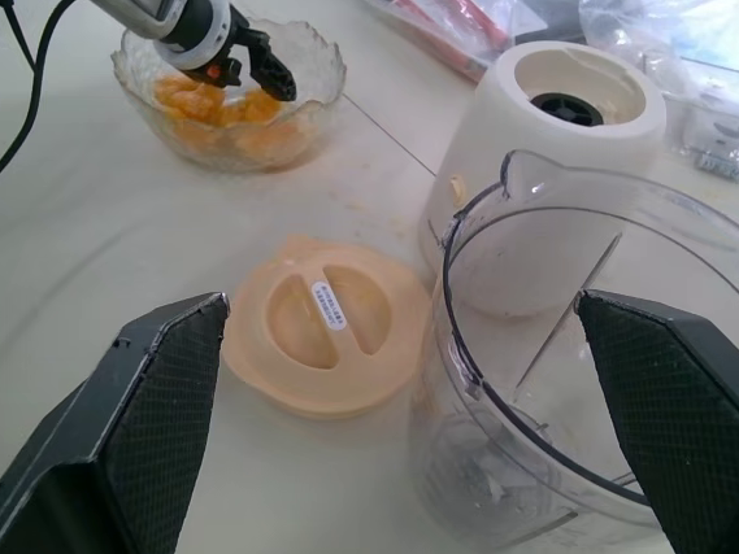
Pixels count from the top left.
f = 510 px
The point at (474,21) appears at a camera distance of 0.52m.
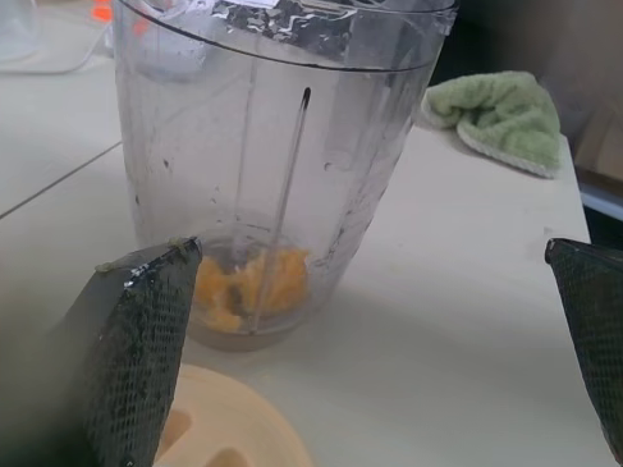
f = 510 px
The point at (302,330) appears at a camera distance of 0.27m.
